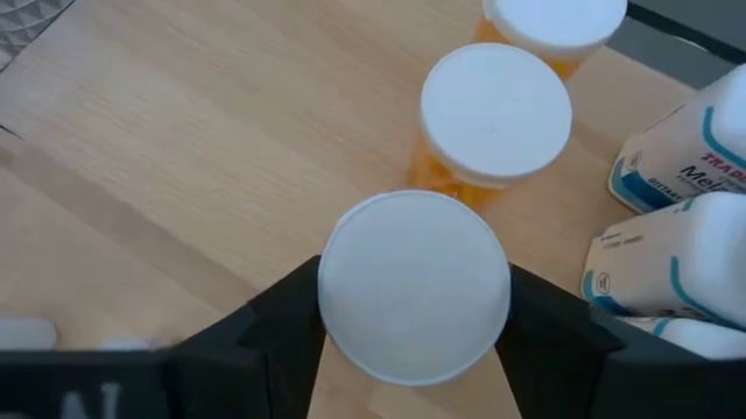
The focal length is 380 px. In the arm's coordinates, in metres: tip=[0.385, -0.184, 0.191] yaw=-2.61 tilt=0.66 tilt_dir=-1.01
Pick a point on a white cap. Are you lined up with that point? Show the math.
White cap: at (414, 285)
Spot straight below the gripper: (408, 276)
Offset right in the image ≈ -0.001 m
Offset up in the image ≈ -0.005 m
Image right, in the arm's axes = (cos(yaw), sin(yaw)) = (cos(-2.61), sin(-2.61)) = (-0.862, -0.507)
Image up, in the arm's axes = (-sin(yaw), cos(yaw)) = (0.507, -0.862)
Move = offset right × image right + offset up × image up = -0.001 × (-0.862, -0.507) + (-0.005) × (0.507, -0.862) = (-0.002, 0.005) m
Goal = tip + move = (0.385, -0.184) + (-0.002, 0.005) = (0.383, -0.179) m
Distance to move = √((-0.002)² + 0.005²) = 0.005 m
Lined up (within 0.02 m)? 0.005 < 0.02, so yes
